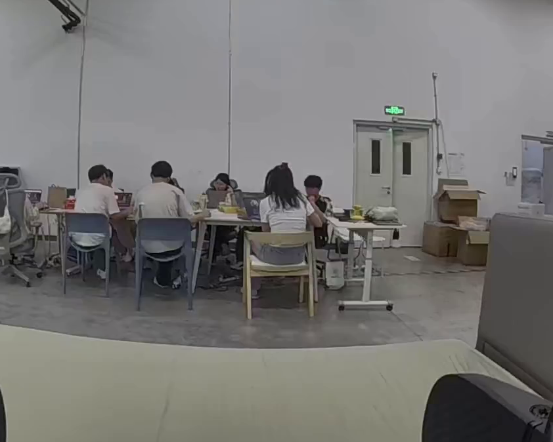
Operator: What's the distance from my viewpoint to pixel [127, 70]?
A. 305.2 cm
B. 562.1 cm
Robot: B
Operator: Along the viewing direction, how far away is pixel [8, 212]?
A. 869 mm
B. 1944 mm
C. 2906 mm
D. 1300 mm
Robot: C
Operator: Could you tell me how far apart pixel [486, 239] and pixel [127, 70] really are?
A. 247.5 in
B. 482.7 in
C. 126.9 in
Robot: A
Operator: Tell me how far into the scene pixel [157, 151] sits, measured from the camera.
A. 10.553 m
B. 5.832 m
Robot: B
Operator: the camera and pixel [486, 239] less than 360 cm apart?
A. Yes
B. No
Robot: B
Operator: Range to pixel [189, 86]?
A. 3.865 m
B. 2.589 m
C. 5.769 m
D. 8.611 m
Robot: C
